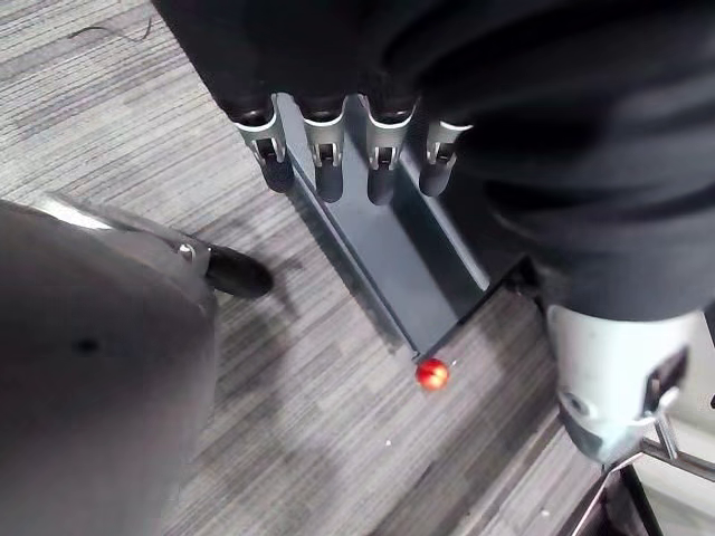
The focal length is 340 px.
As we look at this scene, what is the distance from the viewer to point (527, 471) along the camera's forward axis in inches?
32.75

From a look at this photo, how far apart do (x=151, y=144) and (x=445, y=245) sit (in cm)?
46.6

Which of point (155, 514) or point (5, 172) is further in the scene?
point (5, 172)

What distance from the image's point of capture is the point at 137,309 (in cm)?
14.2

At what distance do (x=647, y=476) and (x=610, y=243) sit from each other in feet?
4.210

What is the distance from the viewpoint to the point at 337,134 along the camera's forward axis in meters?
0.129

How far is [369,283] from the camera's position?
499 millimetres

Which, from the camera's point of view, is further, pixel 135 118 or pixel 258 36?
pixel 135 118

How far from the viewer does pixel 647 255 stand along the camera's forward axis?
0.225 ft

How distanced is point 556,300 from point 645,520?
1444 mm

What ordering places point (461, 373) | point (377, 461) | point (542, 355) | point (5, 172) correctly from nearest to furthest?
point (5, 172)
point (377, 461)
point (461, 373)
point (542, 355)

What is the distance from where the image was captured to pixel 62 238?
137 millimetres

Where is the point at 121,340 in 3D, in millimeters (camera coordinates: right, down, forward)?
(-88, 22, 121)

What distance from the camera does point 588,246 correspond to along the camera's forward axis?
0.071 meters

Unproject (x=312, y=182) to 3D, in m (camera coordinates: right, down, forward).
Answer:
(-0.076, -0.129, 0.457)

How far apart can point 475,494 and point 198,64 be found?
903 millimetres

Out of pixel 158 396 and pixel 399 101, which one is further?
pixel 158 396

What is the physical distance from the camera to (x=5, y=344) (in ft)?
0.266

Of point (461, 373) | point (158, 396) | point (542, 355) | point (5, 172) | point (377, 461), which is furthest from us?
point (542, 355)

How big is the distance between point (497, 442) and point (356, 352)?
0.423 metres

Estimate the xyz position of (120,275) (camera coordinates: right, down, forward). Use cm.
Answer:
(-10.9, -0.2, 15.0)

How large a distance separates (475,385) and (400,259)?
0.403 metres

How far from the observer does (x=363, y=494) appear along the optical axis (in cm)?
64.6
